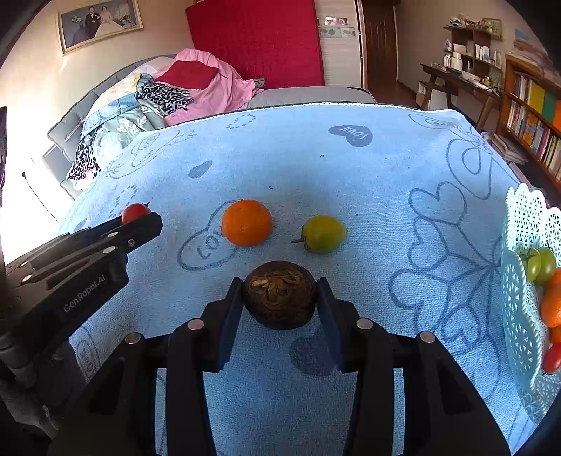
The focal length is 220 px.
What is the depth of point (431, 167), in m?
0.199
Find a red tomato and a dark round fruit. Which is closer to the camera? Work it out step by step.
Red tomato: pixel (135, 211), depth ≈ 13.5 cm
Dark round fruit: pixel (279, 288), depth ≈ 10.4 cm
Depths: 10.4 < 13.5
Answer: dark round fruit
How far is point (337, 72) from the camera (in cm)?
235.0
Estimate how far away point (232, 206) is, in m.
0.165
